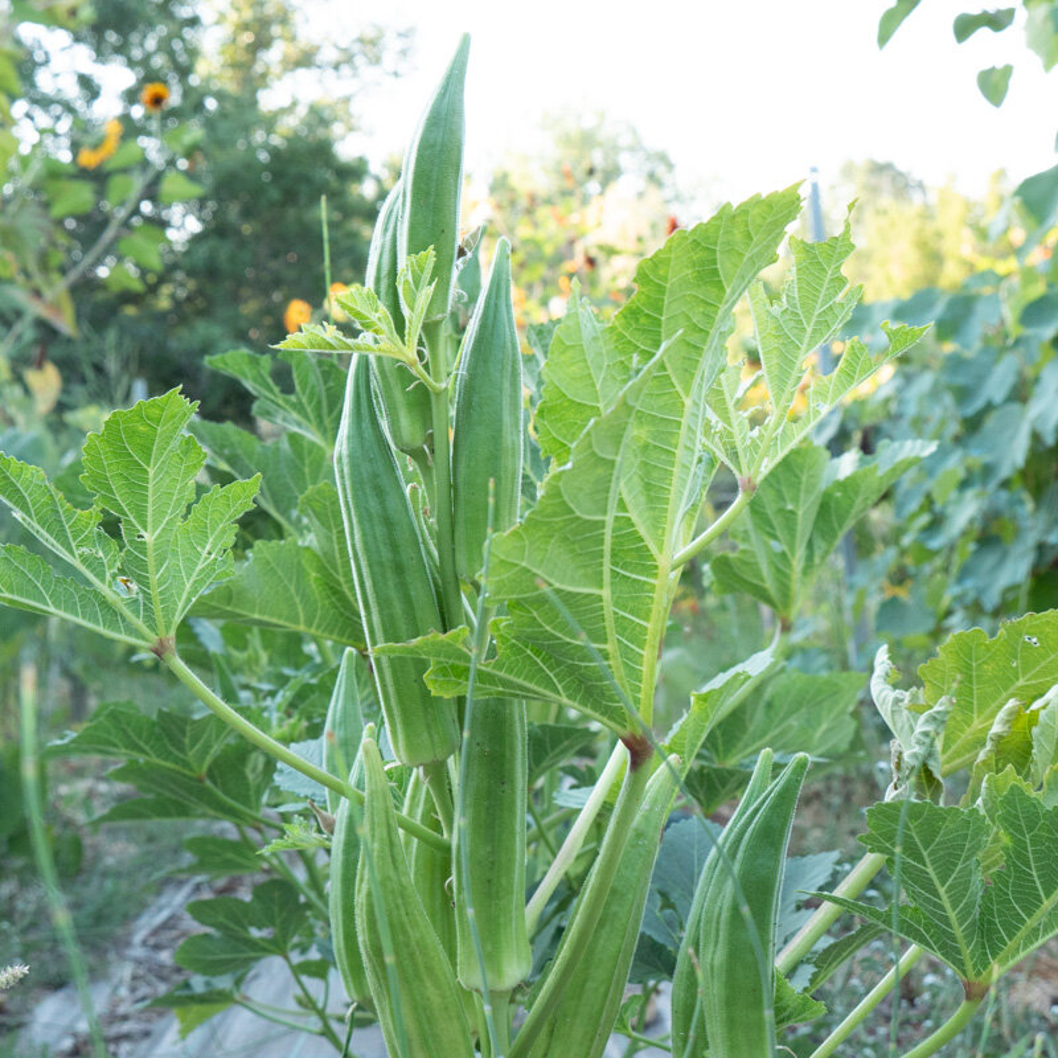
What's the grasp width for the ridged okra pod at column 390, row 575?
The physical width of the ridged okra pod at column 390, row 575 comes out to 3.0 centimeters.
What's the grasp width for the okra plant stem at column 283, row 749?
The physical width of the okra plant stem at column 283, row 749 comes out to 0.6 centimeters.
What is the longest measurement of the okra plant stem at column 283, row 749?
Along its longest axis, the okra plant stem at column 283, row 749 measures 13.8 centimeters.
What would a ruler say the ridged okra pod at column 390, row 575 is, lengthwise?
The maximum extent of the ridged okra pod at column 390, row 575 is roughly 17.0 centimeters.
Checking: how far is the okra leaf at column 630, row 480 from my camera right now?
In camera coordinates, the okra leaf at column 630, row 480 has a depth of 57.7 centimeters.
